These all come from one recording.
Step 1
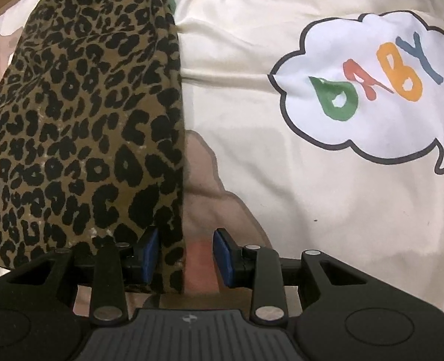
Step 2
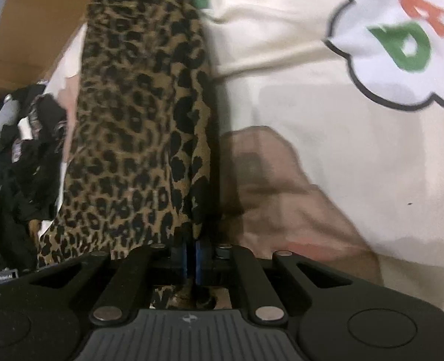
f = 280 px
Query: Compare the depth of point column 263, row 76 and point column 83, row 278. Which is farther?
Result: point column 263, row 76
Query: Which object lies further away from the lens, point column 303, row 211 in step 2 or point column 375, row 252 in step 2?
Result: point column 303, row 211 in step 2
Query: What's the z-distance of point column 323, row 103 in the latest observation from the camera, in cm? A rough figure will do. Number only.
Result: 16
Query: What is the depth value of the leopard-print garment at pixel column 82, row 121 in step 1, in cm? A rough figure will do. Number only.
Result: 21
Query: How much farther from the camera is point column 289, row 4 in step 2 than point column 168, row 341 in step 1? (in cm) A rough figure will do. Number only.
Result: 12
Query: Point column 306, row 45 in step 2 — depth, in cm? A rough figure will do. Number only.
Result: 16
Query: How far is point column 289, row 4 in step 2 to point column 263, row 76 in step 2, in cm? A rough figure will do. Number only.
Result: 6
